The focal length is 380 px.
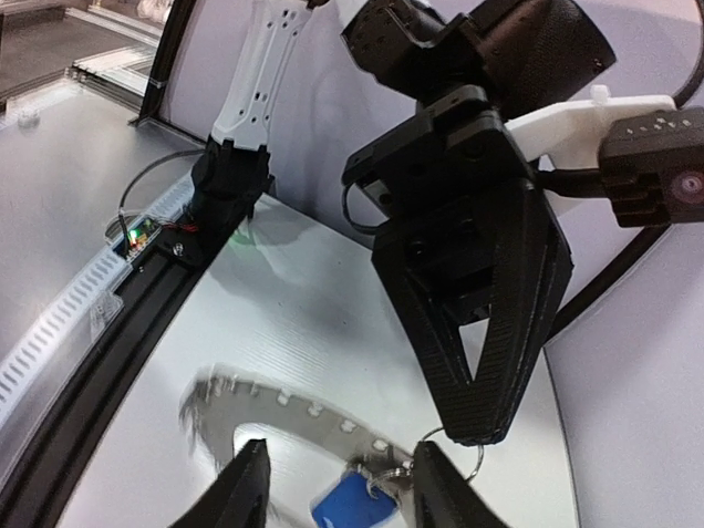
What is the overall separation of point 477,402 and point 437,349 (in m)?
0.023

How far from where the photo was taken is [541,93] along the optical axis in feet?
0.524

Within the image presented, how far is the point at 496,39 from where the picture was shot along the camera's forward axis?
16.1 centimetres

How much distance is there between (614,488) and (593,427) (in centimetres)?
14.1

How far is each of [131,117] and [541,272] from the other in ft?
2.525

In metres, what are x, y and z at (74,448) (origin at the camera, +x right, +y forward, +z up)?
(-0.246, 0.246, -0.165)

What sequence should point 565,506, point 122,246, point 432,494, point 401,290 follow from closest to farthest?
point 432,494 → point 401,290 → point 122,246 → point 565,506

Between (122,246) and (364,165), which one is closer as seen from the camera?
(364,165)

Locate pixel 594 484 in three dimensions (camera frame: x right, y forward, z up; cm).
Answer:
(44.5, 51.1, -39.8)

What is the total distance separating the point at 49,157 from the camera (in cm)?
44.4

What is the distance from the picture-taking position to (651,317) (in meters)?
0.583

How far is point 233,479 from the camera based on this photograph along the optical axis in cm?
6.9

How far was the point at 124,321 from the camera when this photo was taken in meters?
0.364

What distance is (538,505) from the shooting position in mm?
459

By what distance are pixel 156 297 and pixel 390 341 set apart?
33.9 centimetres

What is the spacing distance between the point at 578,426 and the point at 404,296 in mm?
735

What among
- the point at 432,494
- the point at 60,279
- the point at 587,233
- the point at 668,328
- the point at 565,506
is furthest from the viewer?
the point at 587,233

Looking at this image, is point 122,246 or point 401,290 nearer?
point 401,290

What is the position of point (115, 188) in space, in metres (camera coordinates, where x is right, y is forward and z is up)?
(-0.353, 0.484, 0.113)

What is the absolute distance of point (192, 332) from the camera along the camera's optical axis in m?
0.404

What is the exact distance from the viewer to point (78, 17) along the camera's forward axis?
81.5 cm

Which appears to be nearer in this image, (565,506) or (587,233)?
(565,506)

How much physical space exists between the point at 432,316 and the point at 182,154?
2.092 ft
